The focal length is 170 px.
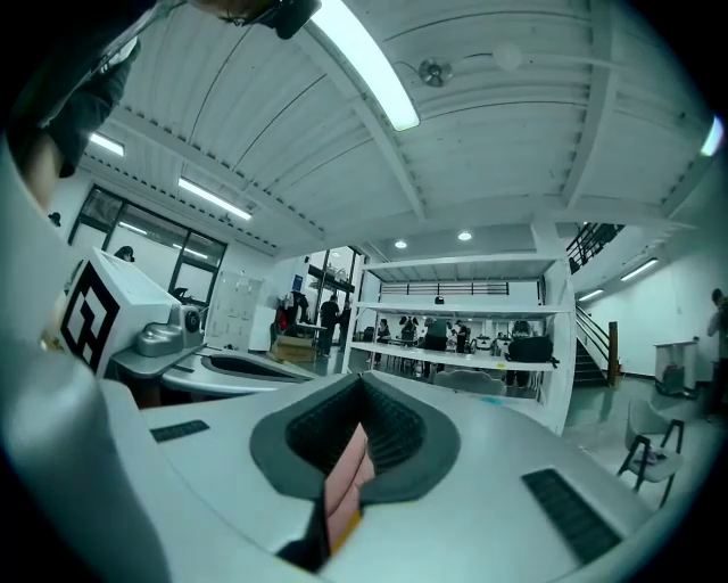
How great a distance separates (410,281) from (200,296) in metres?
4.33

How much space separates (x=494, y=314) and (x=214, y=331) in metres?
4.48

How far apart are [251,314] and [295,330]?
1.07 m

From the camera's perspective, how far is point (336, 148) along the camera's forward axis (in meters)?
1.51

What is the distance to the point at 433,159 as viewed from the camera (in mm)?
1471

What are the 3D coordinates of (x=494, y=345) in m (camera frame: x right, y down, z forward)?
(3.610, 1.564, 3.913)

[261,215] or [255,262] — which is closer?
[261,215]

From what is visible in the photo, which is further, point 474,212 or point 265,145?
point 474,212

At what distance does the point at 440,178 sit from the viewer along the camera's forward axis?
5.510ft

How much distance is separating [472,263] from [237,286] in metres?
4.15

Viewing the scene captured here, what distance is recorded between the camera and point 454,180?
1.66m

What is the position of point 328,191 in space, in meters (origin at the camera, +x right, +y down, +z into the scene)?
(-0.468, -1.337, 2.192)

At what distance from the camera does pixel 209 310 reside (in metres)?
2.86

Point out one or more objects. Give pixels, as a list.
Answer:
- pink seat (347, 471)

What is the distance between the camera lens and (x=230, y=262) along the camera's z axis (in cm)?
340.0

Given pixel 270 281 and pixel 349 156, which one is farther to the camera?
pixel 270 281

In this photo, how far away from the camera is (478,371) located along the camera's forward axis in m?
1.50

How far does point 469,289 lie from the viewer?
4.66 meters
